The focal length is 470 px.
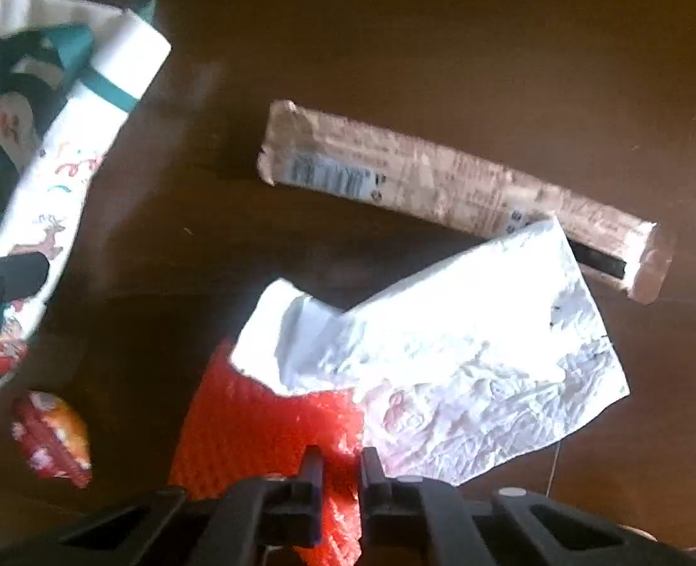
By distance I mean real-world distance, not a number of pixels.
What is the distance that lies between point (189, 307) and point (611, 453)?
21.0cm

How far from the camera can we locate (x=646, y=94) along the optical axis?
15.0cm

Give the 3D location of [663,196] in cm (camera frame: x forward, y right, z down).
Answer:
(16.0, 12.8, -4.0)

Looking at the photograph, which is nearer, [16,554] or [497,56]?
[16,554]

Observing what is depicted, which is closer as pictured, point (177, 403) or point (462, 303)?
point (462, 303)

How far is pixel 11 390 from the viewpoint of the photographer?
0.222m

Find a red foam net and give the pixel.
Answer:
[264, 424]

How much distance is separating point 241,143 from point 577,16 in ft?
0.465

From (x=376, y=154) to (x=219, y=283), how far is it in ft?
0.269

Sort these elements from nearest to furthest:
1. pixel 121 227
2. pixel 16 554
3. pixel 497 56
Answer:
pixel 16 554
pixel 497 56
pixel 121 227

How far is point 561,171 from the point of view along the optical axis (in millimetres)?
163

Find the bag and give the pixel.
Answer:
[36,126]

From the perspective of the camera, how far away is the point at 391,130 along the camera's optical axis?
16.6 cm

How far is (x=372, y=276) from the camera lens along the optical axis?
18.2 centimetres

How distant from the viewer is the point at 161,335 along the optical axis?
0.199m

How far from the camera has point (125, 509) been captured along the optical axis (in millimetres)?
74

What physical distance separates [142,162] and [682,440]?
28.8 cm

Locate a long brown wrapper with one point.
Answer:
[455, 183]

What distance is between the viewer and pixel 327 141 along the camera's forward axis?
0.542ft

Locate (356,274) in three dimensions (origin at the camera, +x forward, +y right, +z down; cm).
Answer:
(18.2, 0.3, -0.3)
